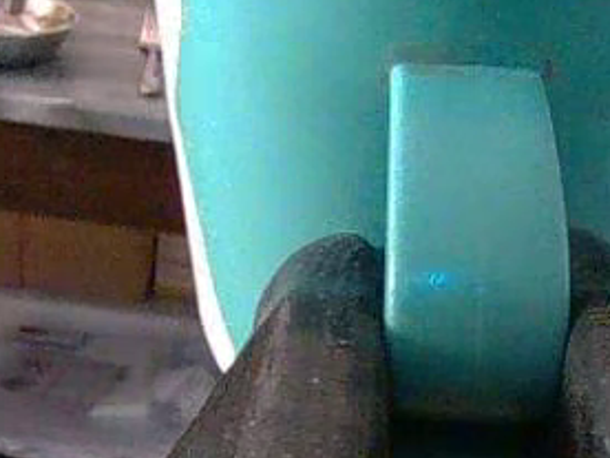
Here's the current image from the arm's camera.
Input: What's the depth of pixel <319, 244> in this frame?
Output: Close to 8.9 cm.
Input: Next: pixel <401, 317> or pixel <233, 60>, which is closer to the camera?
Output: Pixel <401, 317> is in front.
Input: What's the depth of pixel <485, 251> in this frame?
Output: The depth is 7.2 cm.
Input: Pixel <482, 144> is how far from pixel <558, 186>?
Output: Best guess: 0.8 cm.
